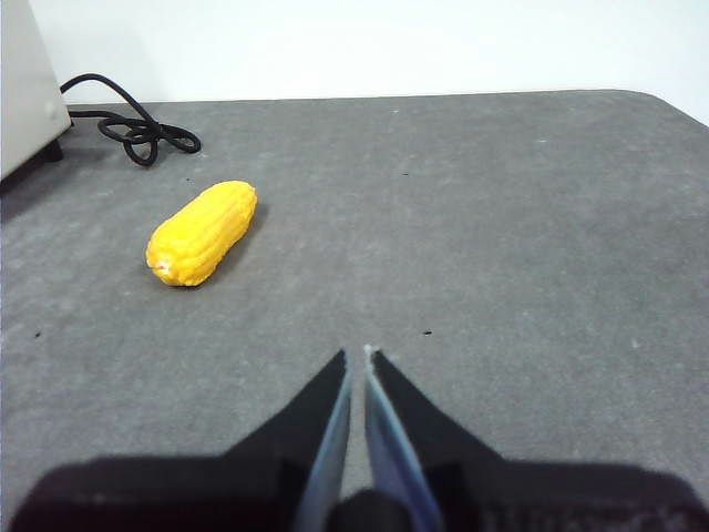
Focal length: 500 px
How much is the distance from the surface at [407, 197] to the surface at [164, 348] in cm? Answer in a sentence.
As the crow flies, the surface at [407, 197] to the surface at [164, 348] is 25.6 centimeters.

Is the surface at [206, 314] located more distant from the camera compared to the surface at [21, 405]? Return a boolean.
true

Estimate the distance between the camera and the surface at [484, 264]. [cm] Answer in a sentence.
The distance between the camera and the surface at [484, 264] comes out to 37.4 centimeters.

Camera distance of the surface at [407, 197] in cm? Answer in a sentence.
The surface at [407, 197] is at a depth of 46.7 centimeters.

Which of the surface at [510, 416] and the surface at [155, 358] is at the front, depth-wise? Answer in a sentence.
Looking at the surface at [510, 416] and the surface at [155, 358], what sits nearer the lens is the surface at [510, 416].

Let me know the depth of the surface at [164, 348]. [cm] Answer in a sentence.
The camera is separated from the surface at [164, 348] by 30.5 centimeters.

